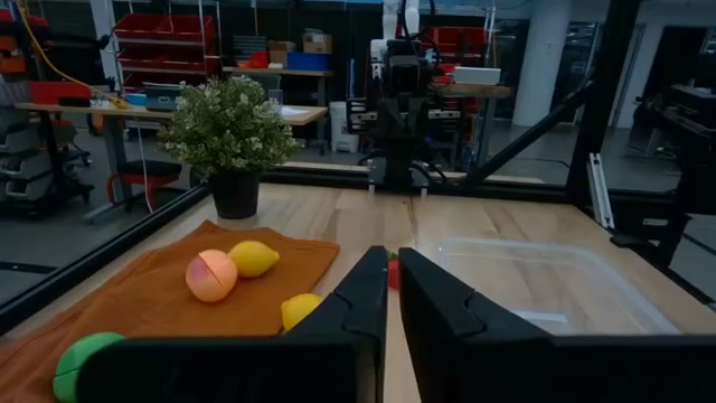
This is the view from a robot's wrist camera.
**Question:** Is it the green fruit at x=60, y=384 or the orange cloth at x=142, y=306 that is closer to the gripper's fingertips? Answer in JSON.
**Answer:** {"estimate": "green fruit"}

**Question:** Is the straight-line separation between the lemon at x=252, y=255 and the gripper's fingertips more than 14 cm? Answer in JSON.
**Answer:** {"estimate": true}

